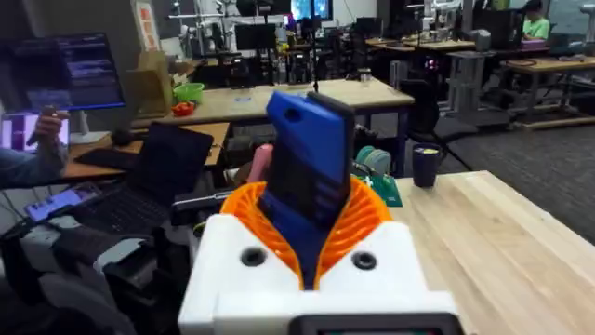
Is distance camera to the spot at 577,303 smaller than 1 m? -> Yes
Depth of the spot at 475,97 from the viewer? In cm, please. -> 367.5 cm
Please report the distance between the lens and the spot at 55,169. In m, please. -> 1.133 m
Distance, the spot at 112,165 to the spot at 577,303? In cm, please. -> 138.2 cm
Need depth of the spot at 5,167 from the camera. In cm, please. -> 113.6 cm
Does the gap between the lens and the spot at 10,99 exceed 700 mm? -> Yes
